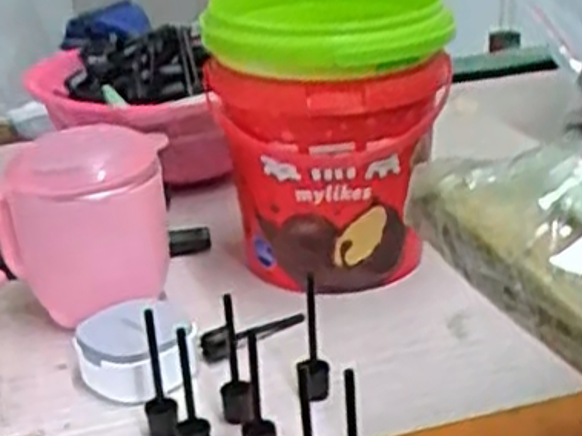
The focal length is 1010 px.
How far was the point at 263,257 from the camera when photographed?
1.846 feet

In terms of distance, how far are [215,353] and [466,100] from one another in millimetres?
438

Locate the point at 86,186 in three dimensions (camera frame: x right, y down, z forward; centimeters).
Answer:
(-10.0, -1.5, 50.6)

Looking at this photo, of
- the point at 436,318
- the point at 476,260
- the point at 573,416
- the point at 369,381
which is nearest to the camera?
the point at 476,260

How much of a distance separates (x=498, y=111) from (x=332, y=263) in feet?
1.23

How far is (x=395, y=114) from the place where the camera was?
52.7 cm

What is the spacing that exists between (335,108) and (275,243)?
8.9cm

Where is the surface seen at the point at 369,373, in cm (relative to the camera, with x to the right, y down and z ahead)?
(3.8, 7.6, 48.9)

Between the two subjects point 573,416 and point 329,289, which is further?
point 329,289

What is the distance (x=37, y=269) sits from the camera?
1.936 ft

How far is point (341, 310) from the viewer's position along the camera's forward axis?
0.56 metres

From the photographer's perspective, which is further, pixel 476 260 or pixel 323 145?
pixel 323 145

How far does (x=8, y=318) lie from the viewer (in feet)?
1.84

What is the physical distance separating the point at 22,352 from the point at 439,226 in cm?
27.3

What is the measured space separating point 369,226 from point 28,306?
198 mm

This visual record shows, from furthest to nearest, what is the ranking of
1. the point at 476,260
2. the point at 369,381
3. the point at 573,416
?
the point at 369,381 > the point at 573,416 > the point at 476,260

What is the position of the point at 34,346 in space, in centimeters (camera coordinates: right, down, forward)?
(-13.5, 6.8, 53.9)

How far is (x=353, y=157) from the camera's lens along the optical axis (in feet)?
1.74

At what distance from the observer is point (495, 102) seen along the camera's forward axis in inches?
34.25

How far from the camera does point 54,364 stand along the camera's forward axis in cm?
51.7

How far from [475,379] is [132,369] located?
166 mm

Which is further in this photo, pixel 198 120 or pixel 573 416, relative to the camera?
pixel 198 120

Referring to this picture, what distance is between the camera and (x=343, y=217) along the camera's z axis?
1.791 feet
